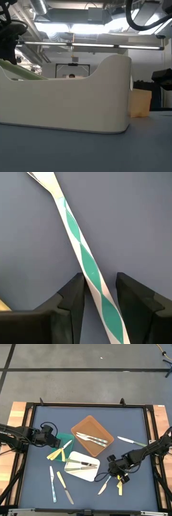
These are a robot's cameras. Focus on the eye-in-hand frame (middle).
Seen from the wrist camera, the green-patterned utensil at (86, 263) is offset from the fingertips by 0.4 inches to the left.
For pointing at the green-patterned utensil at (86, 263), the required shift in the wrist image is up.
